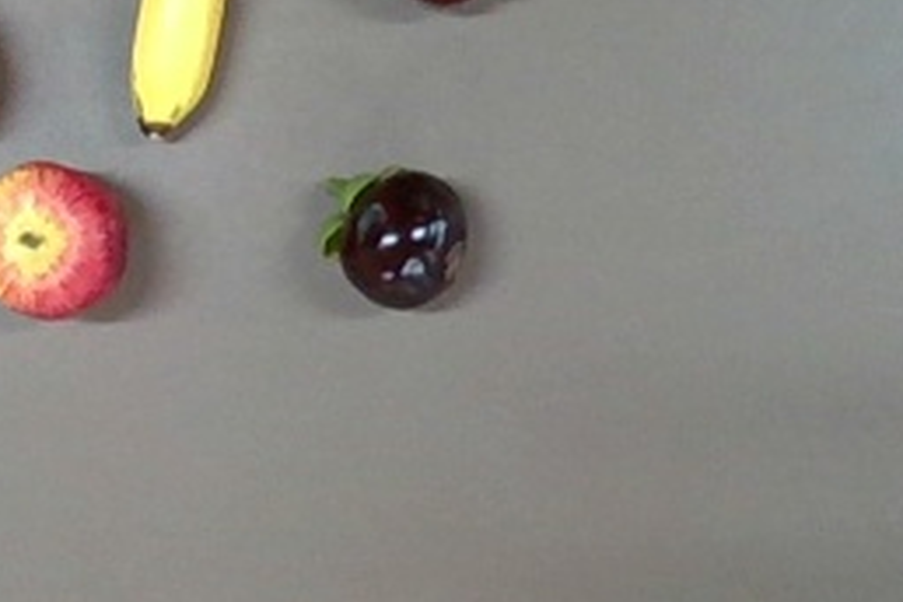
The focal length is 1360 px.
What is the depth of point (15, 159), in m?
0.647
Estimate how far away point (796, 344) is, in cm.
63.6
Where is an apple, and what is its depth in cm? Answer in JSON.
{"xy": [47, 243], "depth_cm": 58.7}
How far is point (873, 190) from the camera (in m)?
0.623
